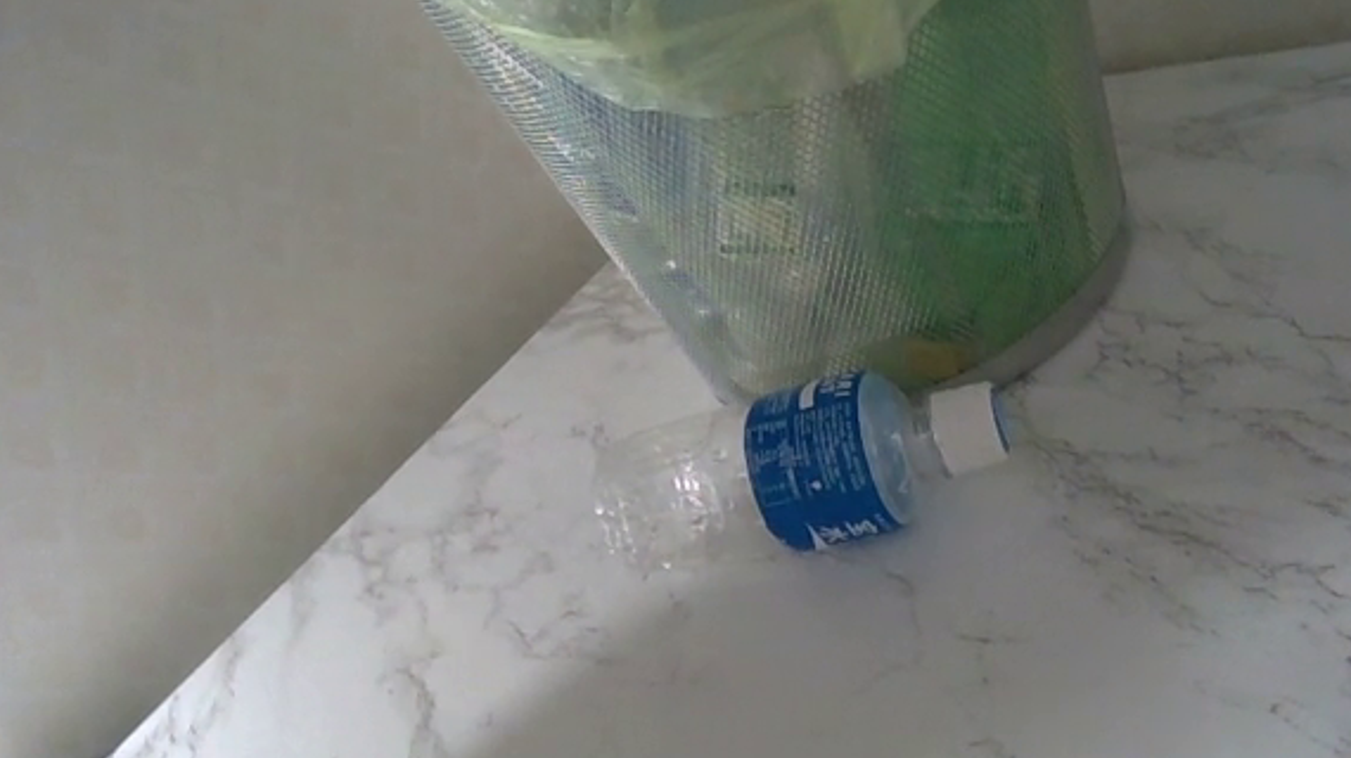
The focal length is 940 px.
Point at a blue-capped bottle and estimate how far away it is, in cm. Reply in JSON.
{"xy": [823, 465], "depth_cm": 33.5}
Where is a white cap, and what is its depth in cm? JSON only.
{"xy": [965, 413], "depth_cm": 32.7}
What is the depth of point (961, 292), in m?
0.357
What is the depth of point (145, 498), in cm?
62.4
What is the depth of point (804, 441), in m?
0.338
